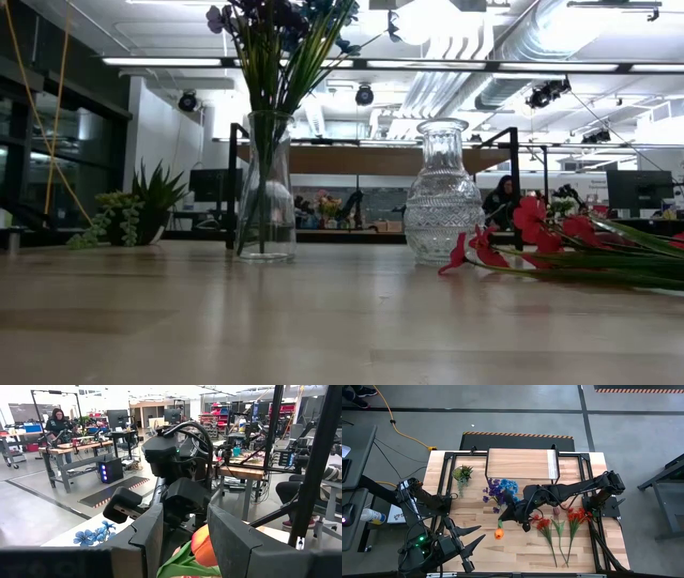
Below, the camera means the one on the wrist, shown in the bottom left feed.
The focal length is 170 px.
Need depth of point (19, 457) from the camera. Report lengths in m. 5.198 metres.
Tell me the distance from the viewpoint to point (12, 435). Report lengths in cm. 496.2 centimetres.
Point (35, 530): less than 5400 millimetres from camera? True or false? True.
